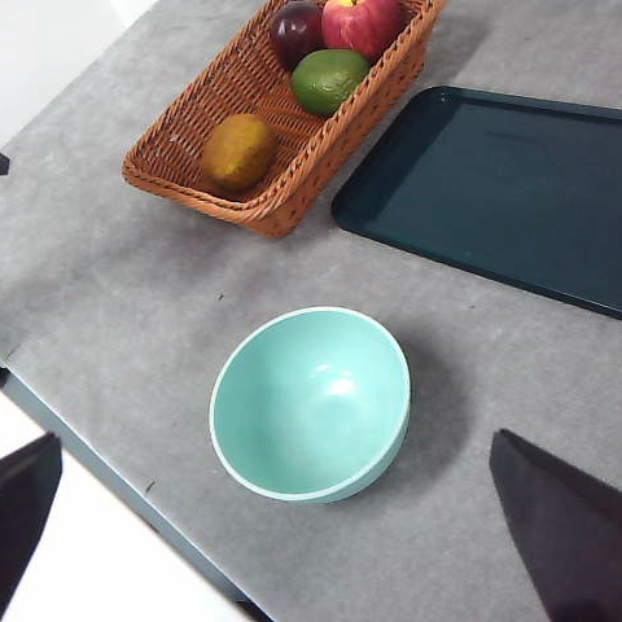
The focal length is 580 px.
Of the wicker basket near (279, 193) and the green fruit near (331, 82), the one closer to the gripper's fingertips is the wicker basket.
In the gripper's forward direction, the gap from the tips to the mint-teal bowl near (310, 404) measures 23.5 centimeters.
Centering the tool tip on the mint-teal bowl near (310, 404) calls for a sideways translation of 2.2 centimeters right.
Depth-wise, along the approach, the orange-brown fruit near (236, 152) lies in front of the fingers by 39.6 centimeters.
In image space, the end effector points at the orange-brown fruit near (236, 152) after moving up.
I need to move sideways to line up with the orange-brown fruit near (236, 152), and the move is 3.3 centimeters left.
